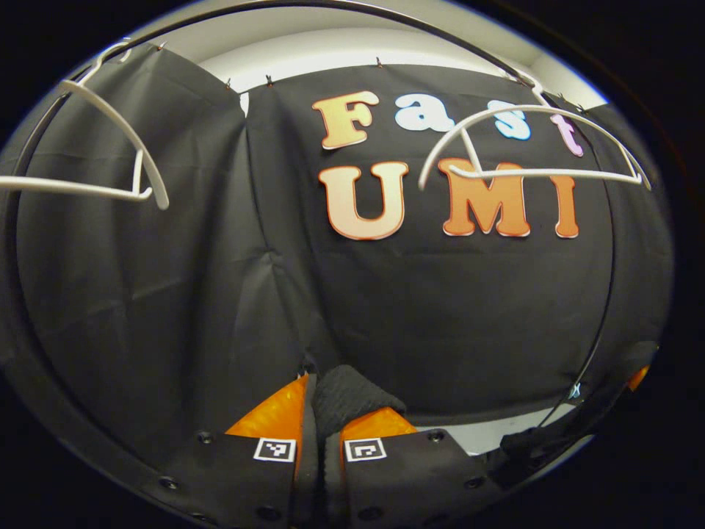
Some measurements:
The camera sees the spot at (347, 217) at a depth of 81 cm.
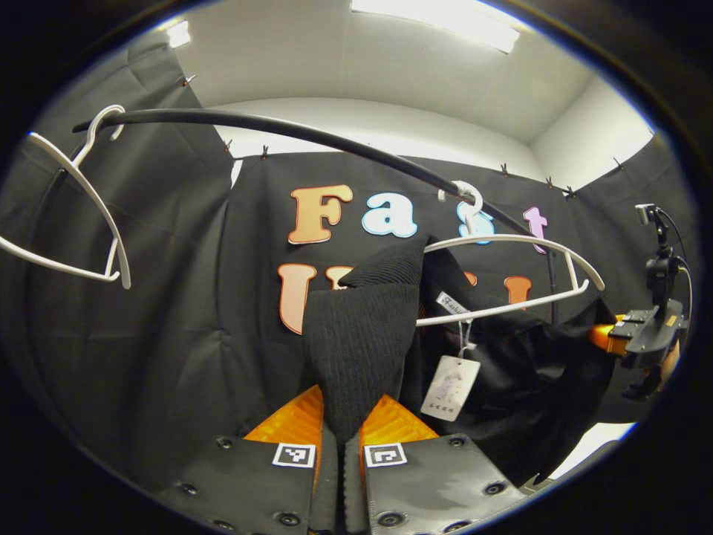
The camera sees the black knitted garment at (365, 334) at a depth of 12 cm.
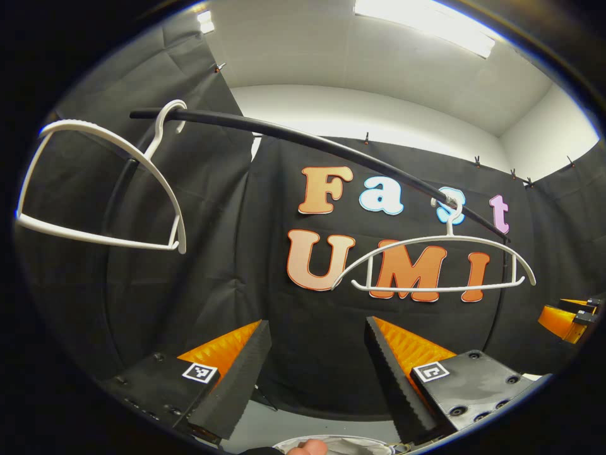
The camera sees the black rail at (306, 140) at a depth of 23 cm.
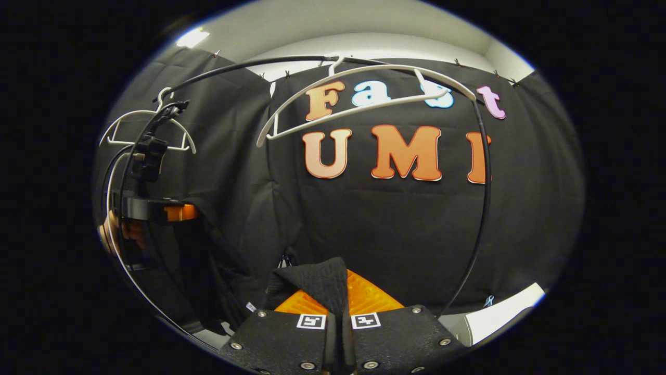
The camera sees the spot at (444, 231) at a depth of 63 cm.
